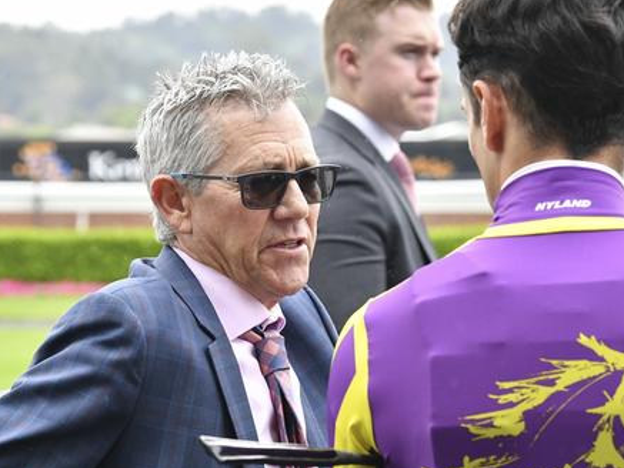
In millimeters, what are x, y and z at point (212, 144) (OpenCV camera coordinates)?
(-158, -141, 2083)

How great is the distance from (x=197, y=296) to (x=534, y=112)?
2.33ft

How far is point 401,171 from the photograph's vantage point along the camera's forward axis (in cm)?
381

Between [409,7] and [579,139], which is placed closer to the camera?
[579,139]

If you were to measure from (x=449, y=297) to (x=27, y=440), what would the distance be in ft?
2.16

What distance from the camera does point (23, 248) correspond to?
15.7m

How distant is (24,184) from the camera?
23633 millimetres

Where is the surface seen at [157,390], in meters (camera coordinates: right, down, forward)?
(-0.22, 0.22, 1.88)

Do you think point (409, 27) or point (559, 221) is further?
point (409, 27)

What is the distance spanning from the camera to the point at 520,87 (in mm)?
1531

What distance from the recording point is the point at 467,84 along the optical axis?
161cm

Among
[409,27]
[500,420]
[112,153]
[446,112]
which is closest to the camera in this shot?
[500,420]

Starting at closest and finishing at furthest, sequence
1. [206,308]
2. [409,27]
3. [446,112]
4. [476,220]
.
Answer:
[206,308] → [409,27] → [476,220] → [446,112]

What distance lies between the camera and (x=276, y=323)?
85.4 inches

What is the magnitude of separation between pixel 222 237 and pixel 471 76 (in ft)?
2.15

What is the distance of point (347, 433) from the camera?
150 cm

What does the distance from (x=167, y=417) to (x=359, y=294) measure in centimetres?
140

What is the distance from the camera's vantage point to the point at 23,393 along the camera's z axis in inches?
71.7

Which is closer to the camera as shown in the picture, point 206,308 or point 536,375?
point 536,375

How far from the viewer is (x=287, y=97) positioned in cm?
216

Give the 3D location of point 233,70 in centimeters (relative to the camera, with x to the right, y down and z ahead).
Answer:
(-13, -26, 211)

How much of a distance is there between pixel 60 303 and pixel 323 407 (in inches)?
482

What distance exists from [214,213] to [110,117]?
52748 millimetres
